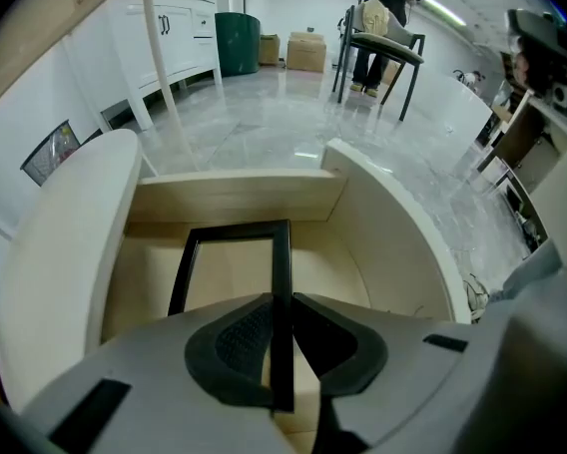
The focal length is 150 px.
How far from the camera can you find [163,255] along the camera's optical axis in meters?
0.143

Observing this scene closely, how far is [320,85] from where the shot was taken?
100.0 centimetres

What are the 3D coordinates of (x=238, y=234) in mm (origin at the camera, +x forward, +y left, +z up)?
(138, 43, -8)

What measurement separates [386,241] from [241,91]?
120.7 centimetres

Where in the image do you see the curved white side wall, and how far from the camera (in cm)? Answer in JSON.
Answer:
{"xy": [398, 230], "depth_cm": 9.4}

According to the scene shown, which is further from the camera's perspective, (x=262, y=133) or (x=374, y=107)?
(x=374, y=107)

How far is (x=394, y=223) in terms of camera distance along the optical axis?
96mm

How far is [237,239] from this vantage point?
0.451 ft

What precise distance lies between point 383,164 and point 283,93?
80.1 cm

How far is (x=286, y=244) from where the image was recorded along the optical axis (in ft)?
0.421

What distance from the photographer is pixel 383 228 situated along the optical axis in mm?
106

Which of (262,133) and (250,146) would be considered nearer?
(250,146)

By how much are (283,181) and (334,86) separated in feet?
4.446

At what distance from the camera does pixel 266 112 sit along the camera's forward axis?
569 millimetres

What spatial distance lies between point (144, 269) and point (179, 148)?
0.469 metres

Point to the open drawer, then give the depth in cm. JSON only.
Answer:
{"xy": [239, 195], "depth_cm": 12.8}

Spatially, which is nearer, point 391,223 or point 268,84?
point 391,223

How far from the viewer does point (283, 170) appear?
4.71 inches

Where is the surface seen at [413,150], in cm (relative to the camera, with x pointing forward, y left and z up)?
(51.8, -60.5, 34.7)
